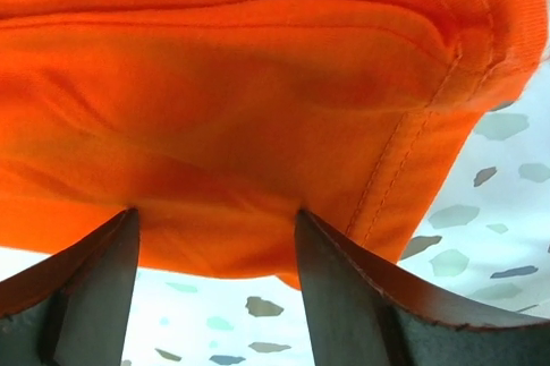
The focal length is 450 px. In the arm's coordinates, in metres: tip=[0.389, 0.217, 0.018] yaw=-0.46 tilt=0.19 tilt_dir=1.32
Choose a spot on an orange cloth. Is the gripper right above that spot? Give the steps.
Orange cloth: at (217, 60)
Spot straight below the gripper: (215, 218)
Gap right in the image: about 0.002 m
Gap up in the image: about 0.059 m
Image right, in the arm's axes = (cos(yaw), sin(yaw)) = (cos(-0.46), sin(-0.46)) = (0.896, -0.444)
Image up, in the arm's axes = (-sin(yaw), cos(yaw)) = (0.444, 0.896)
Move = gap right * image right + gap up * image up = 0.002 * (0.896, -0.444) + 0.059 * (0.444, 0.896) = (0.028, 0.052) m
Target = tip + move = (0.389, 0.217) + (0.028, 0.052) = (0.417, 0.269) m
Distance to move = sqrt(0.028^2 + 0.052^2) = 0.059 m
Lined up (within 0.02 m)? 0.059 >= 0.02, so no
